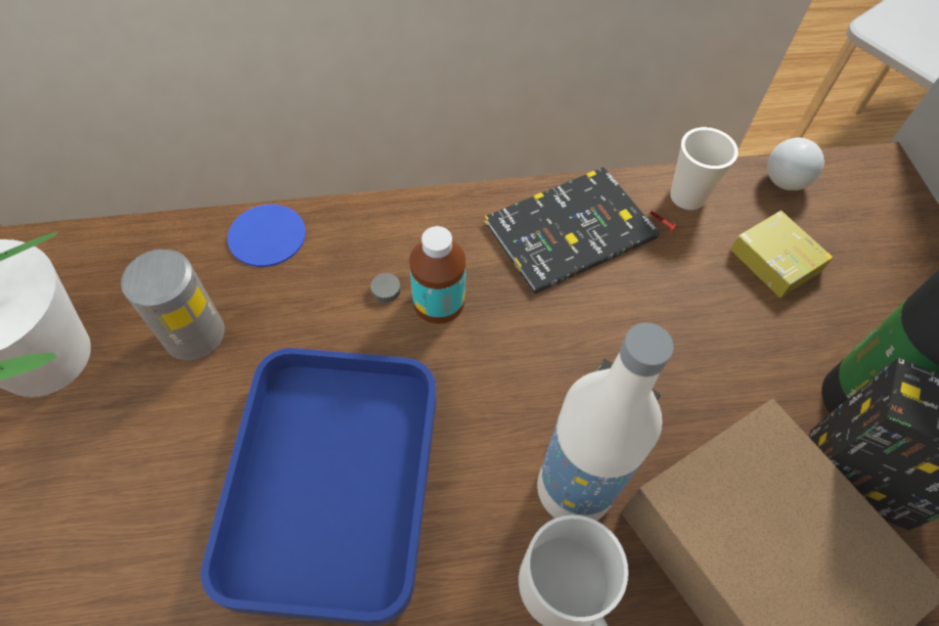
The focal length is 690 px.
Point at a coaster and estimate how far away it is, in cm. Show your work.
Position in the image: (266, 236)
Edges: (228, 235), (304, 235)
Size in pixels = 304 - 228 = 76 px
Real size ≈ 9.2 cm
Distance from the camera = focal length × real size / size in pixels = 690 × 9.2 / 76 = 83.5 cm
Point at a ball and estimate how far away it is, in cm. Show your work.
Position in the image: (795, 163)
Edges: (795, 138), (795, 190)
Size in pixels = 190 - 138 = 52 px
Real size ≈ 6.4 cm
Distance from the camera = focal length × real size / size in pixels = 690 × 6.4 / 52 = 84.9 cm
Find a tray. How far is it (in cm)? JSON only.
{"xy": [325, 489], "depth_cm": 67.8}
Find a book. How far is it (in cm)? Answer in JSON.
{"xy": [570, 229], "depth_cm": 84.2}
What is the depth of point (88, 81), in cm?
106.6
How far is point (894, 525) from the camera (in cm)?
67.5
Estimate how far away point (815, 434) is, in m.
0.70
